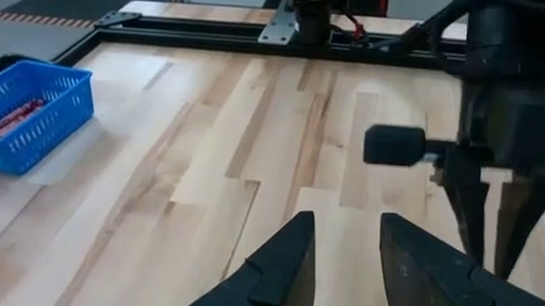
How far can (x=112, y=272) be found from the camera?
0.36m

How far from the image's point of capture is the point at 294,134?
49.5 centimetres

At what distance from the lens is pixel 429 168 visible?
1.423 feet

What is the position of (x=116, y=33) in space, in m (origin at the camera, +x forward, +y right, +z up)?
(0.702, -0.260, 0.202)

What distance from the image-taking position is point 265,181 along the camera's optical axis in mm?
437

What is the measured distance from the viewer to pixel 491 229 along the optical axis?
36.1 centimetres

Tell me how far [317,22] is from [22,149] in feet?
1.39

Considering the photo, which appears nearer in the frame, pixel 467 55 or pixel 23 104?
pixel 467 55

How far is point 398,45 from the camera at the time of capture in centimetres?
59.2

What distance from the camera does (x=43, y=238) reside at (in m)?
0.40

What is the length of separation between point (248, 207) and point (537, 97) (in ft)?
0.93

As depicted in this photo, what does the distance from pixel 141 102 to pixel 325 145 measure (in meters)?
0.27

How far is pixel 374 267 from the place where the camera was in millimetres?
345

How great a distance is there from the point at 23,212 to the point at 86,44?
355mm

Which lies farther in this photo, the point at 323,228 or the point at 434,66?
the point at 434,66

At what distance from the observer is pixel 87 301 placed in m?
0.34

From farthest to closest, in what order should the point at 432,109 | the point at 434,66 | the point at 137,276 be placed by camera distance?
the point at 434,66 > the point at 432,109 > the point at 137,276

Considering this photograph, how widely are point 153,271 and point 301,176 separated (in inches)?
6.92

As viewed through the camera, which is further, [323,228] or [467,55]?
[323,228]

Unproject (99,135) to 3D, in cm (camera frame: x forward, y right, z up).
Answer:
(51.6, -21.2, 2.2)

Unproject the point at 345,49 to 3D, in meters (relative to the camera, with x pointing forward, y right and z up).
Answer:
(0.613, 0.116, 0.161)

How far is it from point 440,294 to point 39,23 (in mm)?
3406

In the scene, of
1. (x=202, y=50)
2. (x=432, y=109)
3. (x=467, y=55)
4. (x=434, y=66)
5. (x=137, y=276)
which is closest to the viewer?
(x=467, y=55)
